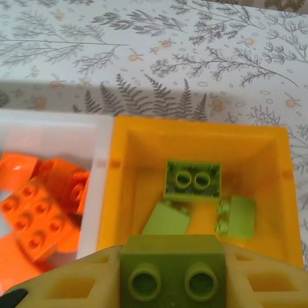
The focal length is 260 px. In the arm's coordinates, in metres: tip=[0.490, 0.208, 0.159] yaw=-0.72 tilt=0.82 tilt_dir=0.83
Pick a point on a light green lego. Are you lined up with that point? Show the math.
Light green lego: pixel (172, 273)
Going straight down, the gripper lands at: (171, 258)
Gap right in the picture ≈ 0.000 m
Gap up in the picture ≈ -0.004 m
Picture right, in the arm's axes = (cos(yaw), sin(yaw)) = (cos(-0.72), sin(-0.72)) = (0.752, -0.659)
Picture up, in the arm's axes = (-sin(yaw), cos(yaw)) = (0.659, 0.752)
Move = gap right * picture right + gap up * picture up = 0.000 * (0.752, -0.659) + (-0.004) * (0.659, 0.752) = (-0.003, -0.003) m
New position = tip + move = (0.490, 0.208) + (-0.003, -0.003) = (0.487, 0.205) m
Distance to move = sqrt((-0.003)^2 + (-0.003)^2) = 0.004 m
Lined up (within 0.02 m)? 0.004 < 0.02, so yes
